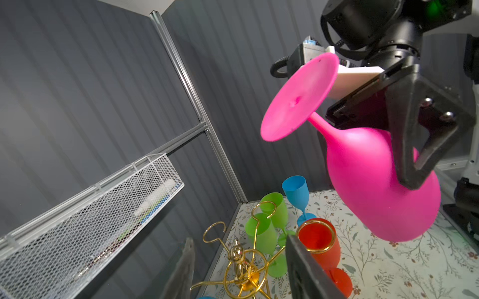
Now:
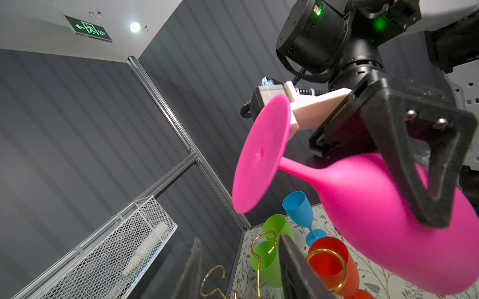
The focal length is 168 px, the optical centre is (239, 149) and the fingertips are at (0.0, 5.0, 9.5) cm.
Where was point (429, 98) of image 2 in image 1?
[447, 92]
